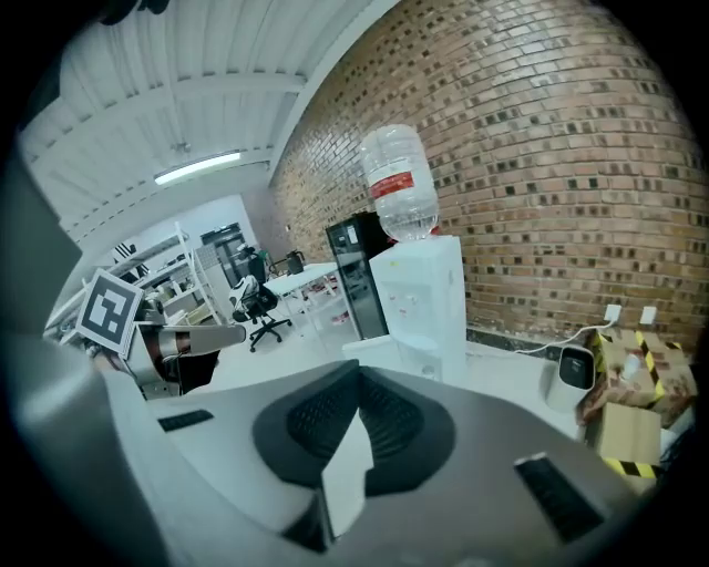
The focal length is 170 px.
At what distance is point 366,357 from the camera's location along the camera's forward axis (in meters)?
0.88

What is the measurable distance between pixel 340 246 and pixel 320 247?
1217 mm

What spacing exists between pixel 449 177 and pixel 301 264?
1.35 m

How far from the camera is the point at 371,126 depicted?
2.946 feet

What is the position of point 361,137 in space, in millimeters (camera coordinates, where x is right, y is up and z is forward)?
(38, 1063, 1003)

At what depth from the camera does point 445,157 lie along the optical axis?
704mm

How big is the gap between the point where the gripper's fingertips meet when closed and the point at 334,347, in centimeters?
151.2

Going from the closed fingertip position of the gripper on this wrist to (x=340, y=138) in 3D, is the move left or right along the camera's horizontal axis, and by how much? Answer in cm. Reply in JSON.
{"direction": "left", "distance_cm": 12.5}

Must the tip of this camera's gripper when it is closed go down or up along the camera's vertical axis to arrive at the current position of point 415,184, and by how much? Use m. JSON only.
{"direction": "up", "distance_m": 0.377}

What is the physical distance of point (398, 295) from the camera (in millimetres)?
649

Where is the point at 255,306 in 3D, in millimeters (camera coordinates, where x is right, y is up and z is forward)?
(-1162, -276, 1740)

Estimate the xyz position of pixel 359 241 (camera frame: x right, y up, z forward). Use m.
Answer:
(0.017, 0.228, 0.930)

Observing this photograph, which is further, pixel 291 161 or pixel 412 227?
pixel 291 161

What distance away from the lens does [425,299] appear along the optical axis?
0.56 metres

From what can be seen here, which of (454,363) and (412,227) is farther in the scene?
(454,363)

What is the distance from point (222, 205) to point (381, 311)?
4.11 m

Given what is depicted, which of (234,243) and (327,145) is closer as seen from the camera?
(327,145)

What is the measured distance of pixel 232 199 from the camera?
3.03m

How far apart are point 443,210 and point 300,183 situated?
182.5cm

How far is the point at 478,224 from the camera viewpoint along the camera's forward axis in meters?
0.75

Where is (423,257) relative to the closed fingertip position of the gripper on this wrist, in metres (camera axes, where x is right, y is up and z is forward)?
(0.217, 0.130, 0.391)

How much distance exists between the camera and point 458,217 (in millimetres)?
816

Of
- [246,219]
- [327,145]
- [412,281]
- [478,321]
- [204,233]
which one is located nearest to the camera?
[412,281]

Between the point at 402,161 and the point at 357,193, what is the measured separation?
3.019 ft

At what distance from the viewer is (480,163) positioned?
59.6 centimetres

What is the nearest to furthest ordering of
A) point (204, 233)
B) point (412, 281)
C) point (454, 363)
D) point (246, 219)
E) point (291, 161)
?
point (412, 281) → point (454, 363) → point (291, 161) → point (204, 233) → point (246, 219)

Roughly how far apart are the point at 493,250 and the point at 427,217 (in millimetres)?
527
